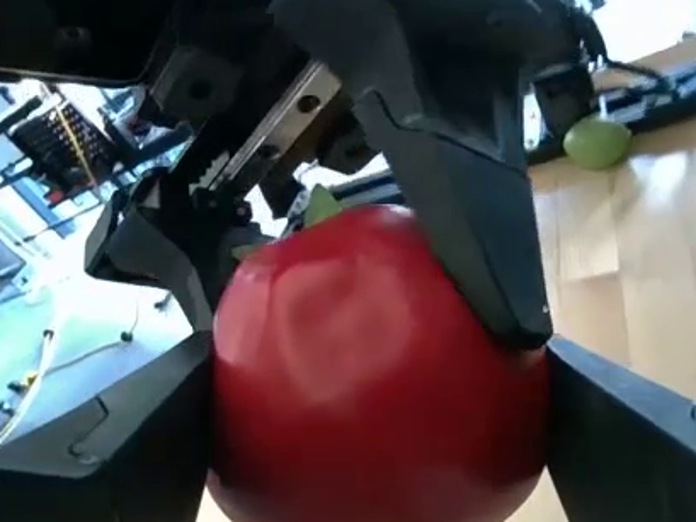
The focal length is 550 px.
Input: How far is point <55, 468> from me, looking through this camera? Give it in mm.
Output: ~57 mm
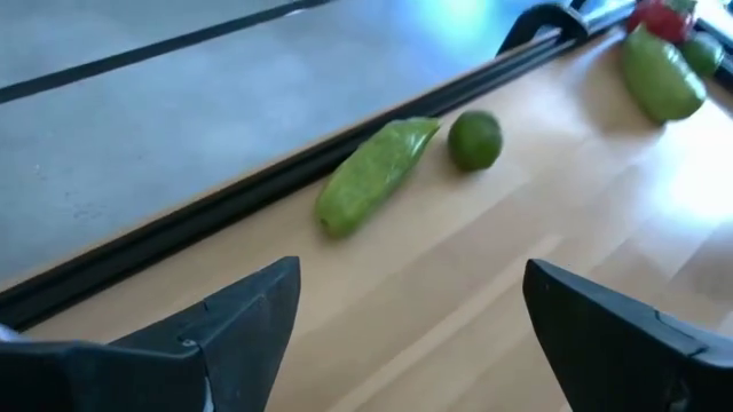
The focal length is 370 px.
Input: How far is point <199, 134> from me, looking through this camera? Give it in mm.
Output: ~1331 mm
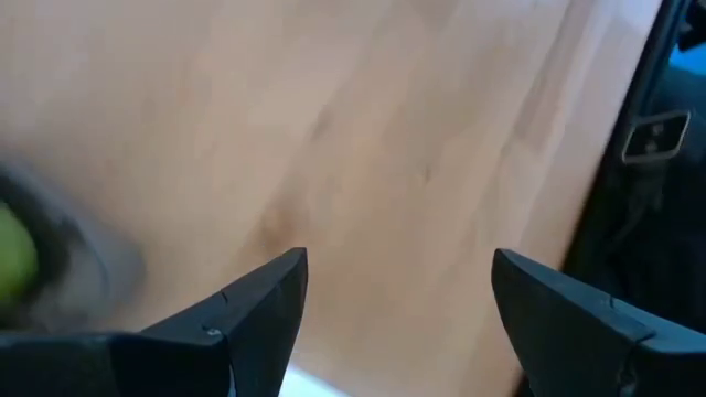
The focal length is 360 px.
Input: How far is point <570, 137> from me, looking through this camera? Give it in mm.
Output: ~324 mm
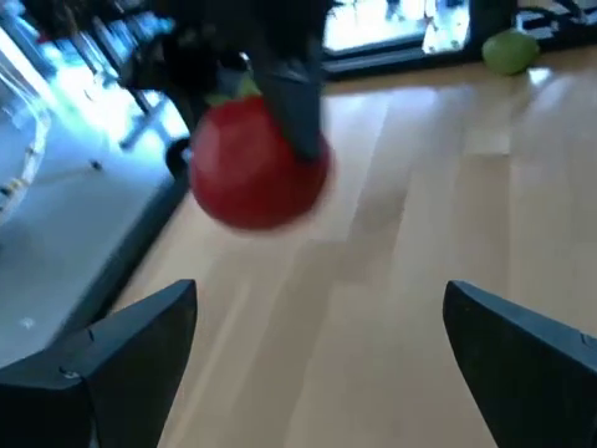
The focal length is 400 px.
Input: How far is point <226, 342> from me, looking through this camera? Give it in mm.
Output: ~363 mm
